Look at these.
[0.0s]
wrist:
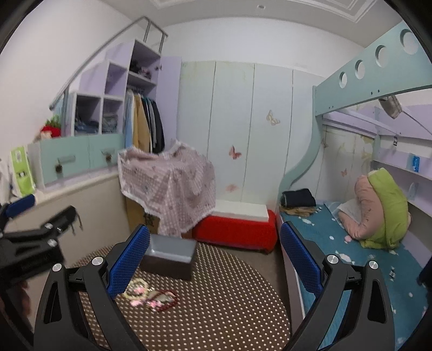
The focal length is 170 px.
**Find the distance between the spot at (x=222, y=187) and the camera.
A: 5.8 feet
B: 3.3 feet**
A: 5.8 feet

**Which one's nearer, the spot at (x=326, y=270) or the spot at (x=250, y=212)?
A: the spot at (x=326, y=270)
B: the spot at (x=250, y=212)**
A: the spot at (x=326, y=270)

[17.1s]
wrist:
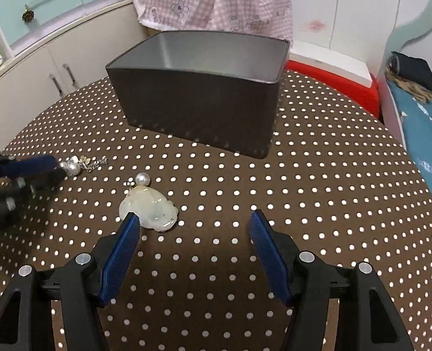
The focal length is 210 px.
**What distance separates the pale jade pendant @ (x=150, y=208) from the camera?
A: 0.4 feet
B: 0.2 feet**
A: 0.4 feet

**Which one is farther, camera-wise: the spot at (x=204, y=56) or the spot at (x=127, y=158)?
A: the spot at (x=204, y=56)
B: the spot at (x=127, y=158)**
A: the spot at (x=204, y=56)

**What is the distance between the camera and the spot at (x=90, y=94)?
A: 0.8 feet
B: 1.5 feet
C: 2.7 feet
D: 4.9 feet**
A: 0.8 feet

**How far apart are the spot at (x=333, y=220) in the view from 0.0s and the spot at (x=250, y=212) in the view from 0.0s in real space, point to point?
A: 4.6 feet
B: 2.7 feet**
B: 2.7 feet

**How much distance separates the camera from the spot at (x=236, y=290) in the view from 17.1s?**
0.4 feet.

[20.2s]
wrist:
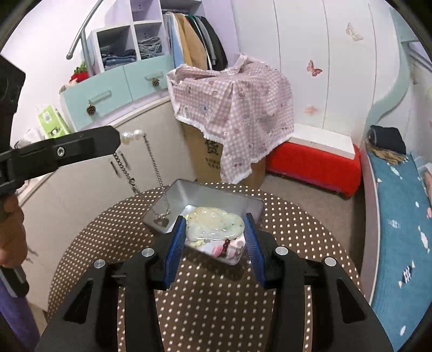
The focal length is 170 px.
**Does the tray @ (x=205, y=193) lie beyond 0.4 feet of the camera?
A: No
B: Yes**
B: Yes

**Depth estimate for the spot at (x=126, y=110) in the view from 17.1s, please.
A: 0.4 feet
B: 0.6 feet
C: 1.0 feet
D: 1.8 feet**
B: 0.6 feet

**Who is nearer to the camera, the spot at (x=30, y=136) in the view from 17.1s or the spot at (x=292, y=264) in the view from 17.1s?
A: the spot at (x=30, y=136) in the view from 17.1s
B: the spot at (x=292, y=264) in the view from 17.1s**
B: the spot at (x=292, y=264) in the view from 17.1s

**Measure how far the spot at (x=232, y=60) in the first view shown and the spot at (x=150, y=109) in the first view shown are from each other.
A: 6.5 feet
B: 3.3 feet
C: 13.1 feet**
B: 3.3 feet

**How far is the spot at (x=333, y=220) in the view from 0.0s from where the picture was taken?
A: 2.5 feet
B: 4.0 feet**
B: 4.0 feet

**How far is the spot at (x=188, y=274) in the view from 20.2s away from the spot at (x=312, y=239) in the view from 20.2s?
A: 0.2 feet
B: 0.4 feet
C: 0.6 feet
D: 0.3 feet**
C: 0.6 feet

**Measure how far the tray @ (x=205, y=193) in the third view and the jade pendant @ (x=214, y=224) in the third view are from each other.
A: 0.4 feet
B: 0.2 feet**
A: 0.4 feet

